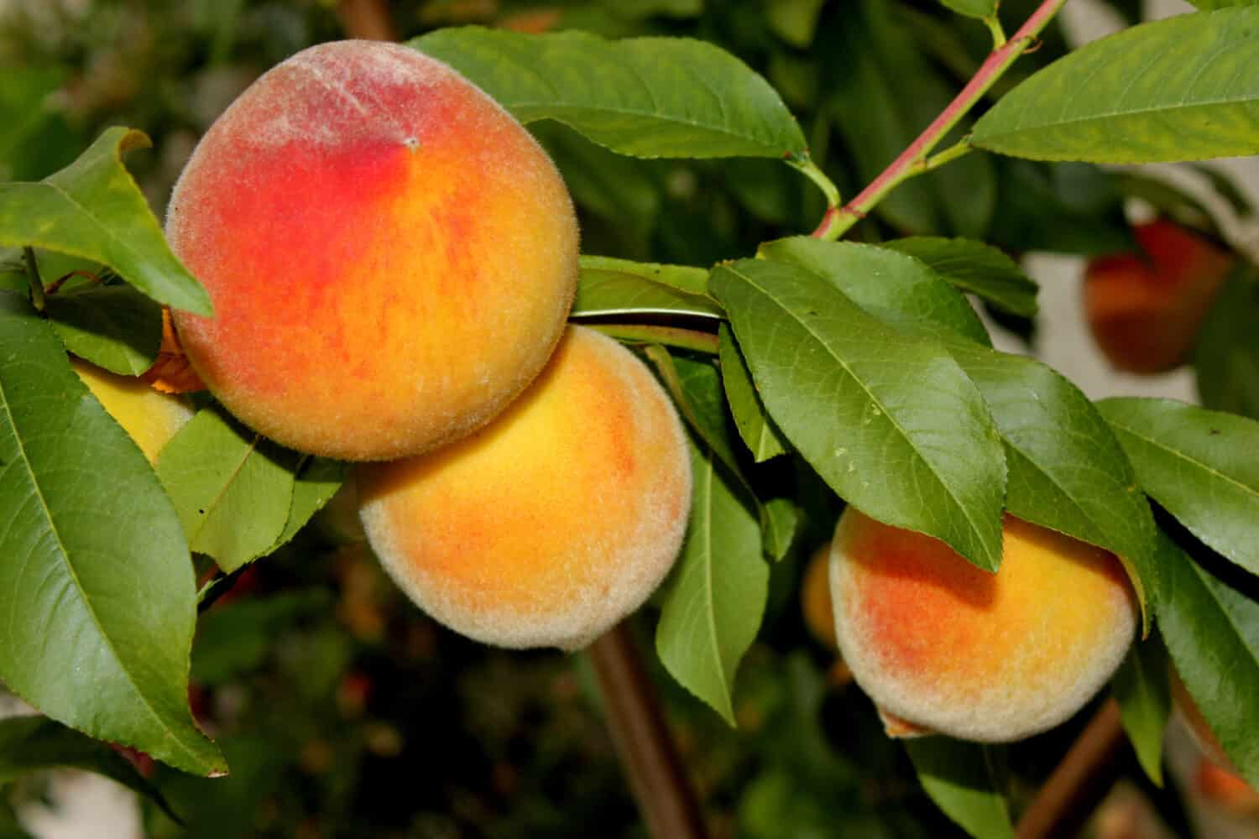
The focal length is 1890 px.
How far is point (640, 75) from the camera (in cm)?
39.0
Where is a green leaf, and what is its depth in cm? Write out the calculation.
Pixel: (629, 91)
Edges: (410, 42), (798, 128)
Span in pixels = √((798 − 410)² + (128 − 42)²) = 397 px
Actual span ≈ 8.2 cm
Depth = focal length × actual span ÷ span in pixels = 1890 × 8.2 ÷ 397 = 39.0 cm
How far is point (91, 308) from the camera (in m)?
0.332
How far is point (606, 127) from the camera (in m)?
0.380
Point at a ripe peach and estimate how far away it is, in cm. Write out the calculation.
Pixel: (370, 252)
Edges: (336, 44), (404, 455)
Span in pixels = √((404 − 336)² + (455 − 44)²) = 417 px
Actual span ≈ 6.9 cm
Depth = focal length × actual span ÷ span in pixels = 1890 × 6.9 ÷ 417 = 31.3 cm
